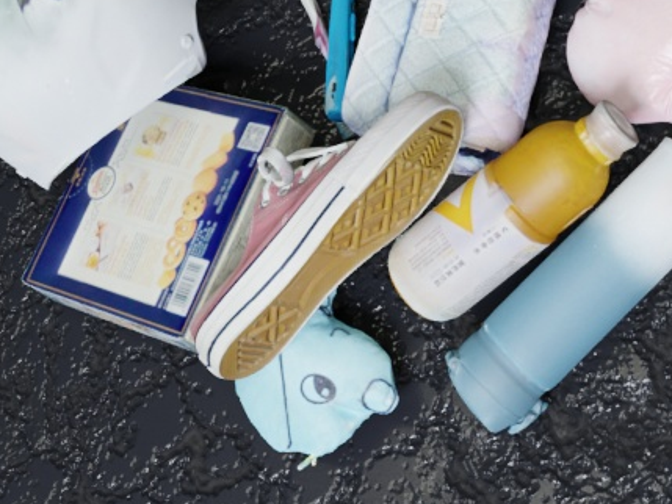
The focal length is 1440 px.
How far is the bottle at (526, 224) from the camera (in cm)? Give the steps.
Edges: (402, 298), (626, 118)
Physical size ≈ 19.1 cm
Apparent size = √((626 − 402)² + (298 − 118)²) = 287 px
Depth = focal length × physical size ÷ apparent size = 1440 × 19.1 ÷ 287 = 95.8 cm
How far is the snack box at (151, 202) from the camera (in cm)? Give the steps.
Edges: (233, 97), (99, 319)
Physical size ≈ 19.3 cm
Apparent size = √((233 − 99)² + (319 − 97)²) = 259 px
Depth = focal length × physical size ÷ apparent size = 1440 × 19.3 ÷ 259 = 107.3 cm
